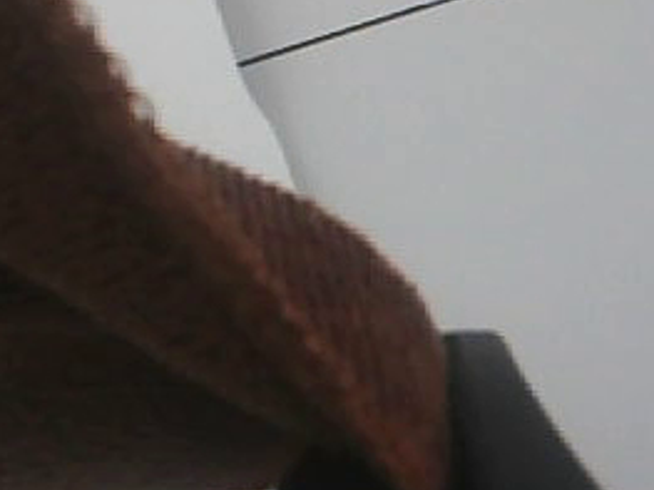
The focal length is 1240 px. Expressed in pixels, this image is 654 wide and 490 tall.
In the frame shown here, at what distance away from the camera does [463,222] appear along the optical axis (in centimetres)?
65.9

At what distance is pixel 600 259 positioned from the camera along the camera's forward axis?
2.130ft

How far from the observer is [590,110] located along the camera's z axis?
61.3cm

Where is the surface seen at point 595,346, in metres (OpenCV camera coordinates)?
(0.145, 0.055, 0.672)

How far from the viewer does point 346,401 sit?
0.301 ft

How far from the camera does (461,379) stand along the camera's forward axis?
0.11 metres

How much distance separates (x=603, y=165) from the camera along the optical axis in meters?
0.62

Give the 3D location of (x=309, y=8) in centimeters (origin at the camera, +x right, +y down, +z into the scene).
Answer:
(-0.9, -12.0, 62.7)

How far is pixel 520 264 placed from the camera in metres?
0.66

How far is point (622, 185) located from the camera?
627mm

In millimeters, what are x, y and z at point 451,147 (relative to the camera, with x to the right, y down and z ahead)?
(64, -50, 641)

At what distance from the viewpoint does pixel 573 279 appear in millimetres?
658
